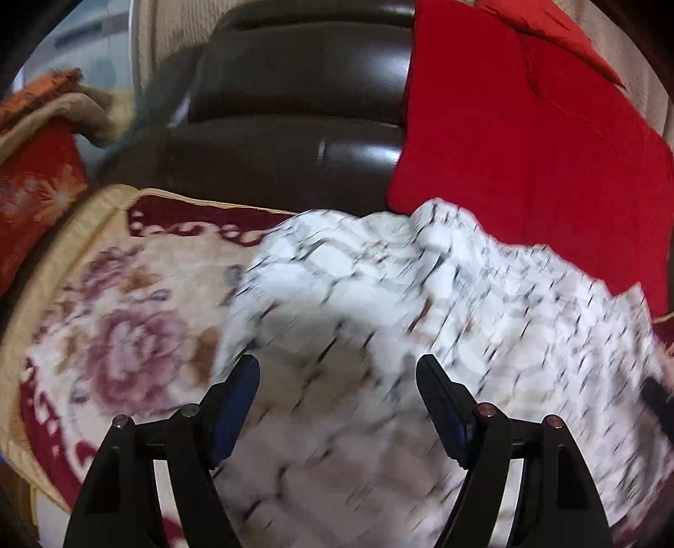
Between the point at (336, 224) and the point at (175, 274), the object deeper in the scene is the point at (175, 274).
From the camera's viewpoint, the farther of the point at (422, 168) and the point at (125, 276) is the point at (422, 168).
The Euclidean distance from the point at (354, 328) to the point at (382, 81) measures 399 mm.
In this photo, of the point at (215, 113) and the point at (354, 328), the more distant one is the point at (215, 113).
